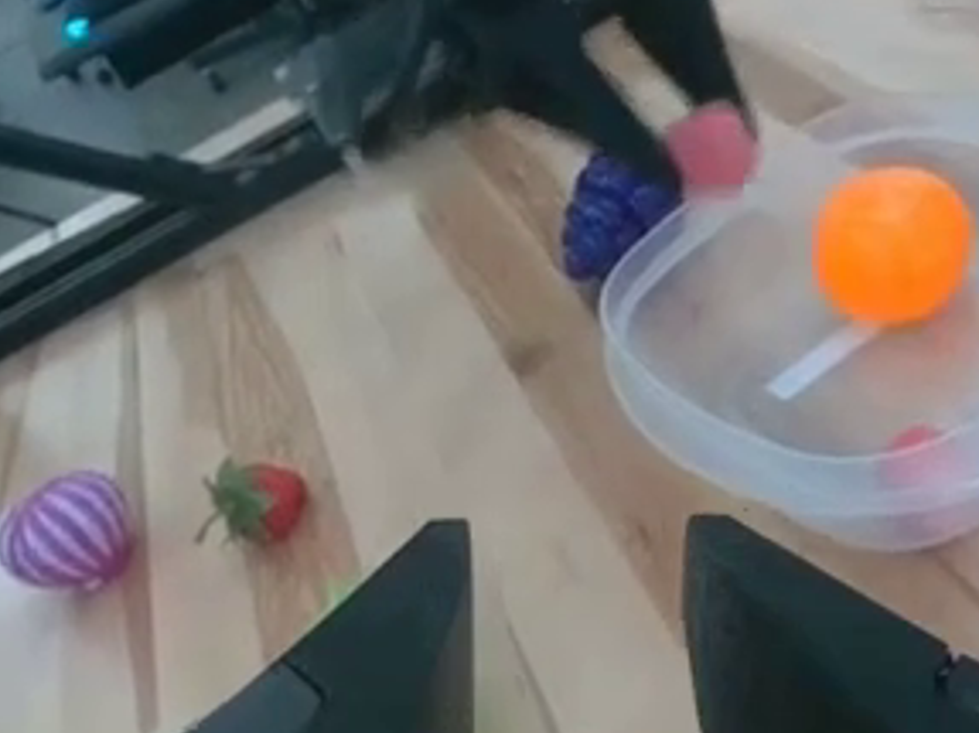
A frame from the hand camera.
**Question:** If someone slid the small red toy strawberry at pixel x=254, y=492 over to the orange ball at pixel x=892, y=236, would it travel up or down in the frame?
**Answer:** Up

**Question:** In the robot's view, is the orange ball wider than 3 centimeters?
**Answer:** Yes

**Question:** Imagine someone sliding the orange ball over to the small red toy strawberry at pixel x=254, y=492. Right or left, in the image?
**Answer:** Left

